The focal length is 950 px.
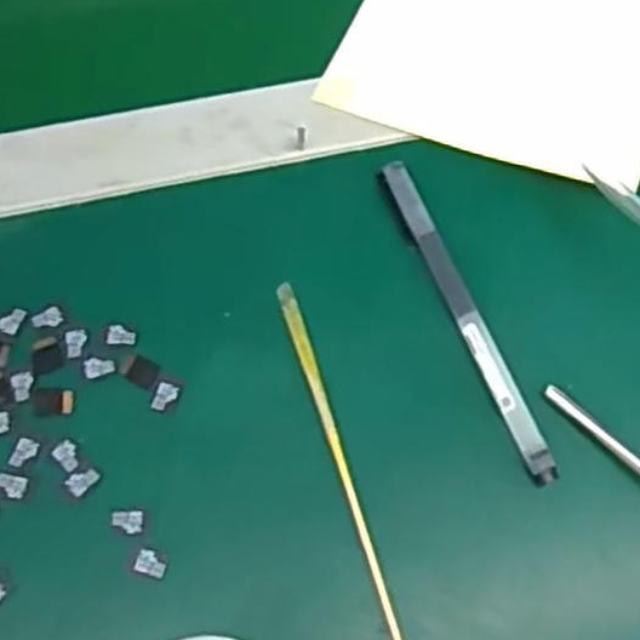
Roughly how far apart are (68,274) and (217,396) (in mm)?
85

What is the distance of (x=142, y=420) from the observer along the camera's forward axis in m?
0.379

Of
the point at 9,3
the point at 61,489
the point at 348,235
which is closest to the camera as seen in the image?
the point at 61,489

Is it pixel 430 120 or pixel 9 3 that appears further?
pixel 9 3

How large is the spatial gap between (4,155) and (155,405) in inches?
5.48

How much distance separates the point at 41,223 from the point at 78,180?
0.97 inches

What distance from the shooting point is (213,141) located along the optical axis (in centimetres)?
41.6

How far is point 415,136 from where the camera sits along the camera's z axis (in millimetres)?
427

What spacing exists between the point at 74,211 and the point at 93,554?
5.64 inches

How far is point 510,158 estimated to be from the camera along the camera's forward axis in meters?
0.420

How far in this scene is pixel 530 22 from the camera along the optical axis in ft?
1.479

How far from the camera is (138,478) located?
0.371m

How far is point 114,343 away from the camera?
0.390m

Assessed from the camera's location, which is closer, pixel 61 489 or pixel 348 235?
pixel 61 489

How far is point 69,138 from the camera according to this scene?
42.0cm

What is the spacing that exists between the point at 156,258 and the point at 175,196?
2.9 centimetres

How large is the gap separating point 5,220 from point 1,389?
7.7 cm

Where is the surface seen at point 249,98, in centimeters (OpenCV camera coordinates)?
(-3.3, -10.1, 42.6)

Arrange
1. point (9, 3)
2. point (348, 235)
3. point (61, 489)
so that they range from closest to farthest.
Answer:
point (61, 489), point (348, 235), point (9, 3)

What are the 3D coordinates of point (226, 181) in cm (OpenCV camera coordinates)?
(-4.1, -6.1, 41.4)

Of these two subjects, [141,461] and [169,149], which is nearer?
[141,461]

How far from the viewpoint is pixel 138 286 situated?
1.307ft

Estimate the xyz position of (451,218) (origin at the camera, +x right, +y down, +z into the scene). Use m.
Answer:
(0.057, -0.044, 0.409)
